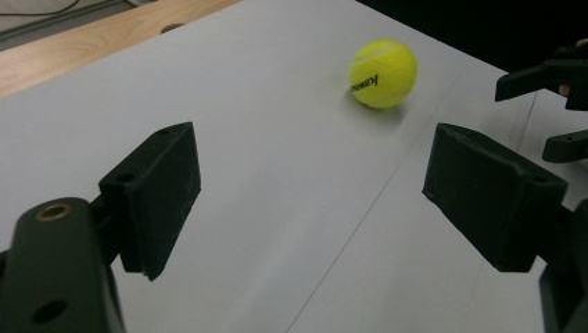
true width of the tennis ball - 62 mm
